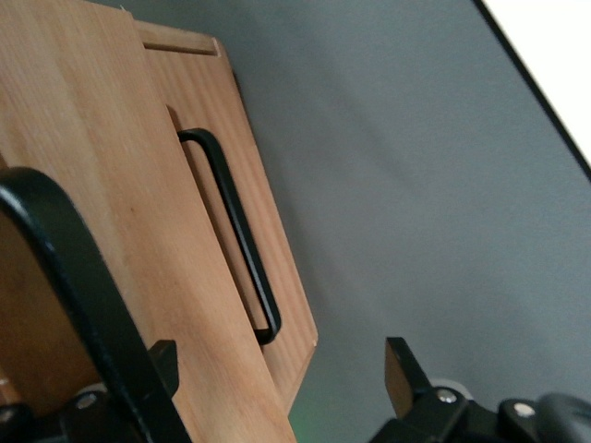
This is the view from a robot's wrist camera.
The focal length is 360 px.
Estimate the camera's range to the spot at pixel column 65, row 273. about 7.5 centimeters
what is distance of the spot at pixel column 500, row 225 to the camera about 31.6 centimeters
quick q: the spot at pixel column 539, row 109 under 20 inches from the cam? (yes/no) yes
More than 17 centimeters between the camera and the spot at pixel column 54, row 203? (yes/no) no
